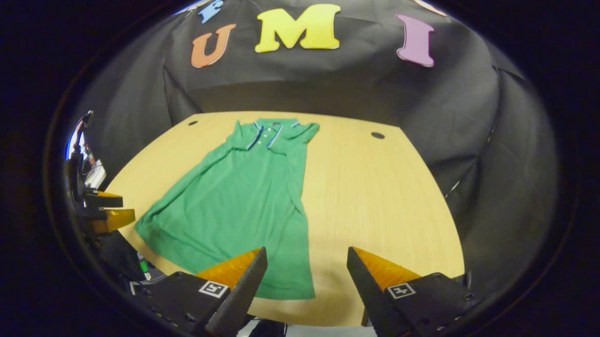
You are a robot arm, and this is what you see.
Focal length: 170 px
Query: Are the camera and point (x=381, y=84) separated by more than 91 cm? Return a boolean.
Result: false
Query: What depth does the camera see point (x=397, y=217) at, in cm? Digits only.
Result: 26.9
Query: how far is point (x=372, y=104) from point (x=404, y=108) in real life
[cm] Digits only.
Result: 14.6
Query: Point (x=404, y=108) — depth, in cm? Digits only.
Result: 54.5
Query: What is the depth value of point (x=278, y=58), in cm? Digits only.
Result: 51.8
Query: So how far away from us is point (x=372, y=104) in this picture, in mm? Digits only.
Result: 586
